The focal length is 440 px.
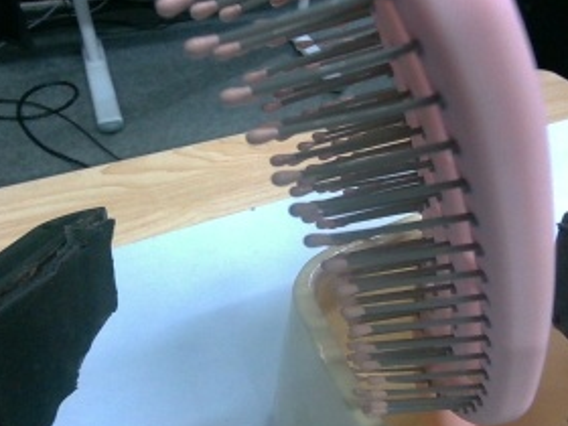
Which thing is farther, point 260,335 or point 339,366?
point 260,335

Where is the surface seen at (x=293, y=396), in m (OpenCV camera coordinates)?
(0.003, 0.060, 0.145)

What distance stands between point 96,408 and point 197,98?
132.7 cm

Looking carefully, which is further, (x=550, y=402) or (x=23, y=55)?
(x=23, y=55)

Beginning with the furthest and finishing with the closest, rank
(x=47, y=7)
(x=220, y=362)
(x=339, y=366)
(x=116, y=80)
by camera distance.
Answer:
1. (x=47, y=7)
2. (x=116, y=80)
3. (x=220, y=362)
4. (x=339, y=366)

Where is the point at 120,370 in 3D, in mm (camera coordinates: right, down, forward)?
(-78, 75, 211)

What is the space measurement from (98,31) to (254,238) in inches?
66.92

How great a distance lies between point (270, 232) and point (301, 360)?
0.502ft

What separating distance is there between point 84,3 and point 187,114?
0.451 m

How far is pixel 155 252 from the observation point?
25.8 centimetres

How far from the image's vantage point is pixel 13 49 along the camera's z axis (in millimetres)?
1526

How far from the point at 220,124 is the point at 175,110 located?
15.4 centimetres

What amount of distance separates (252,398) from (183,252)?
3.71 inches

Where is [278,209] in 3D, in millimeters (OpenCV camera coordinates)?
(-3, -2, 287)

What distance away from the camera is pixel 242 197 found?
0.315 metres

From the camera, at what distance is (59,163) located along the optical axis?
3.899ft

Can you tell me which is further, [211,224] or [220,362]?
[211,224]

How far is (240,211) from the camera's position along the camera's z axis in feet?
0.929

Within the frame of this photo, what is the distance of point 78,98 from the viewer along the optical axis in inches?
54.21

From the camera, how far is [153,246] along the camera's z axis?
0.261 meters

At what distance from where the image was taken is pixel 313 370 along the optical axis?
0.116 m

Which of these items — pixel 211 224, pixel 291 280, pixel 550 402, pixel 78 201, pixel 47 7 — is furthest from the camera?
pixel 47 7

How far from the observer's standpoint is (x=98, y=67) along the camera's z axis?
1420 millimetres
